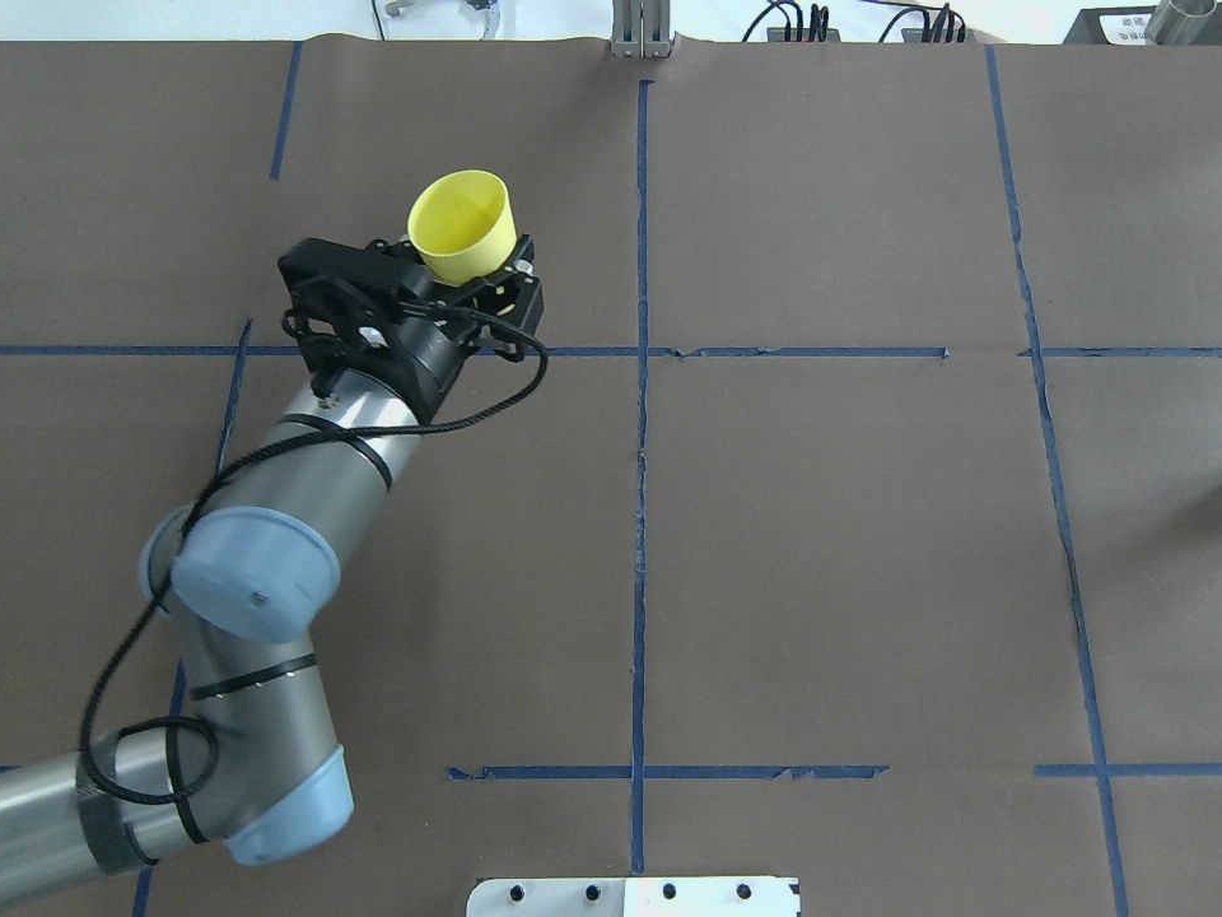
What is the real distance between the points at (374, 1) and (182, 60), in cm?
28.6
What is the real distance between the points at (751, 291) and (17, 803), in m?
0.722
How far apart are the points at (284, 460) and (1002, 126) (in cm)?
86.6
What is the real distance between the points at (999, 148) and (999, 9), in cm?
32.5
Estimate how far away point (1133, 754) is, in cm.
76.4
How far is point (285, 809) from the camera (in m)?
0.531
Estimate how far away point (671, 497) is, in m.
0.846
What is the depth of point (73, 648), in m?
0.788
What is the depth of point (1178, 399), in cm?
88.8
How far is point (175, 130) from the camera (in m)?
0.988
